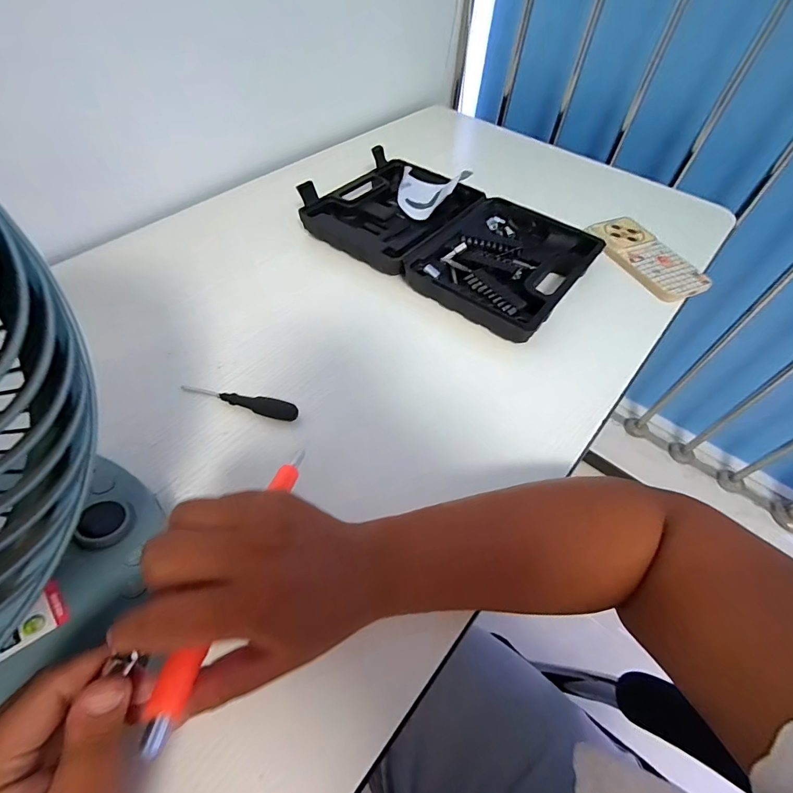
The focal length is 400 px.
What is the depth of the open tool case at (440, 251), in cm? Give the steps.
Opposite edges: (300, 184), (564, 294)
True size across the line of sight: about 36.4 cm
Size in the image = sqrt((564 - 300)^2 + (294 - 184)^2) = 286 px
Depth = focal length * true size / size in the image = 400 * 36.4 / 286 = 50.9 cm
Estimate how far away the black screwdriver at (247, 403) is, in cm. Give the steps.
Opposite edges: (182, 386), (298, 415)
True size across the line of sight: about 11.0 cm
Size in the image = sqrt((298 - 182)^2 + (415 - 386)^2) = 120 px
Depth = focal length * true size / size in the image = 400 * 11.0 / 120 = 36.7 cm
